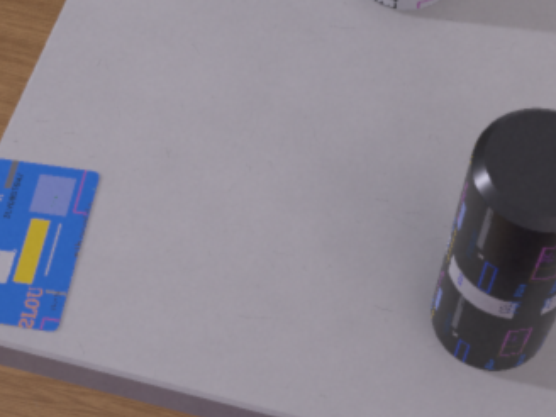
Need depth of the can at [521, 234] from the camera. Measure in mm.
approximately 412 mm

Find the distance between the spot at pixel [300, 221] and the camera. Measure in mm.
approximately 558 mm

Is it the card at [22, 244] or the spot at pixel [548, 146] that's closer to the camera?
the spot at pixel [548, 146]

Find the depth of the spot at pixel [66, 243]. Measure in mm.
approximately 550 mm

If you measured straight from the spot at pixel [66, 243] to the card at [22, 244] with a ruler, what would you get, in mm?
approximately 21 mm

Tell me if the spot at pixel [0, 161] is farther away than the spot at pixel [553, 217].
yes

